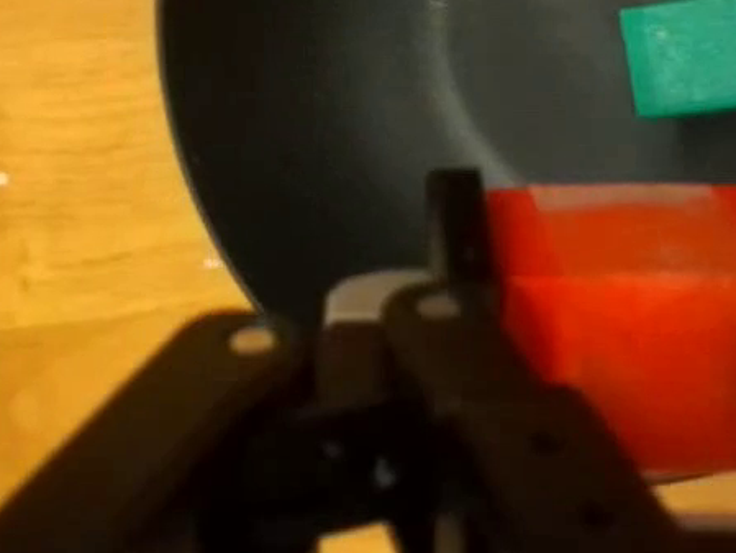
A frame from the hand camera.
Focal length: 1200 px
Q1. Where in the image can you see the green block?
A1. (718, 53)

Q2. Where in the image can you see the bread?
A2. I'd need a view that shows the bread, and this one doesn't.

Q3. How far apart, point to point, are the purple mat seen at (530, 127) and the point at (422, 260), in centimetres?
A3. I don't see the purple mat anywhere in the frame.

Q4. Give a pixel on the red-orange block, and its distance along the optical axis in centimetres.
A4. (684, 353), 13.4 cm

